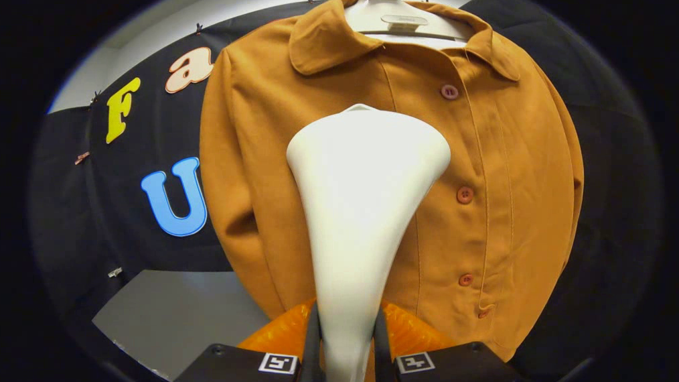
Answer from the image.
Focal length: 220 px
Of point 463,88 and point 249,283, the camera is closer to point 463,88.
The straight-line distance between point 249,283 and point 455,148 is 228 millimetres.
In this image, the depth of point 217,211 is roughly 169 millimetres.
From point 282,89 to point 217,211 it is 129 millimetres.
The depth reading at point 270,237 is 174 millimetres.
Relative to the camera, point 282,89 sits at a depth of 158 millimetres.
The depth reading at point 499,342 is 167 millimetres.
